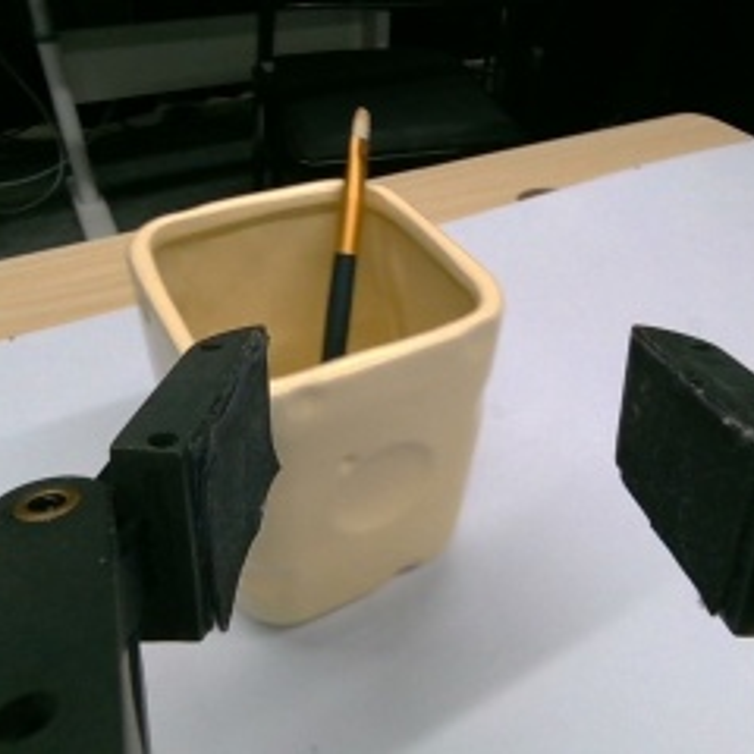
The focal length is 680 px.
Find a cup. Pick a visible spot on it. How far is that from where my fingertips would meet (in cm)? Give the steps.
Where the fingertips would meet: at (465, 388), depth: about 11.2 cm
Cup: at (369, 425), depth: about 16.5 cm
Forward = object depth - fingertip depth = 16.5 - 11.2 = 5.3 cm
Right of the fingertips: about -1.8 cm
Down from the fingertips: about 1.0 cm
Distance = sqrt(forward^2 + right^2 + down^2) = sqrt(5.3^2 + (-1.8)^2 + 1.0^2) = 5.7 cm
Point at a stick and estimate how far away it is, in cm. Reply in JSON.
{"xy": [347, 256], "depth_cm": 20.6}
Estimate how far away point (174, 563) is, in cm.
7.7
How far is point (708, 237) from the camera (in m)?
0.416
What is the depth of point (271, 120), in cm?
106.5
